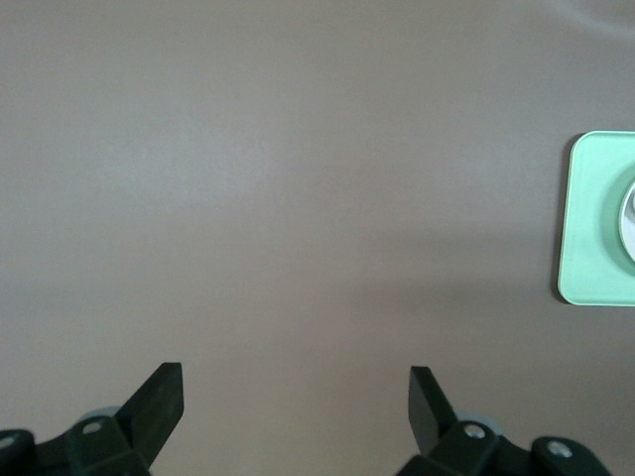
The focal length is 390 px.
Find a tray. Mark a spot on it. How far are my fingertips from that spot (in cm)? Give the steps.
Where the fingertips would meet: pixel (296, 387), depth ≈ 16.4 cm
Tray: pixel (596, 277), depth ≈ 59.7 cm
Forward = object depth − fingertip depth = 59.7 − 16.4 = 43.3 cm
Right of the fingertips ≈ 44.3 cm
Down from the fingertips ≈ -0.8 cm
Distance = √(forward² + right² + down²) = √(43.3² + 44.3² + (-0.8)²) = 62.0 cm
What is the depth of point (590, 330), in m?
0.61
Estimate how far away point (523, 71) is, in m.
0.57
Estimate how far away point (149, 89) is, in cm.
56.9
